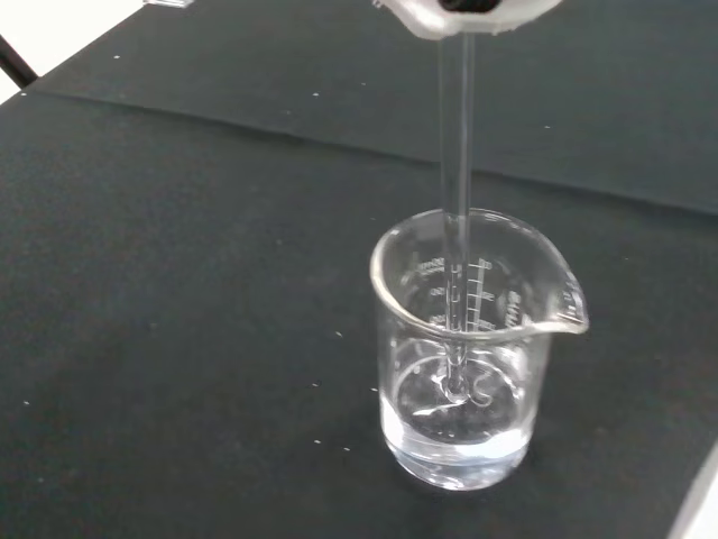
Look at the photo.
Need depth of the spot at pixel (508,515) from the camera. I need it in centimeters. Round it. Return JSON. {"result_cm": 27}
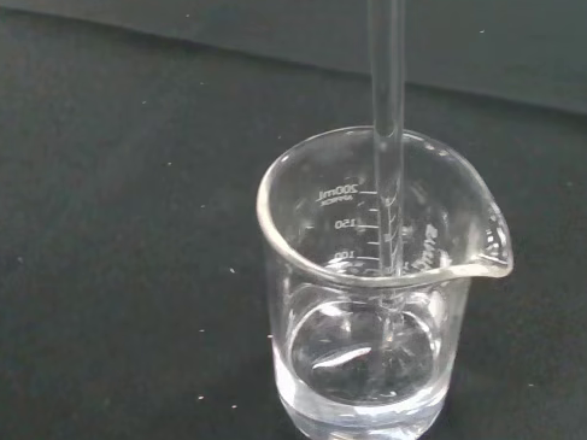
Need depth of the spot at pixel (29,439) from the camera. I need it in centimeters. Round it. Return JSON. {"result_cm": 27}
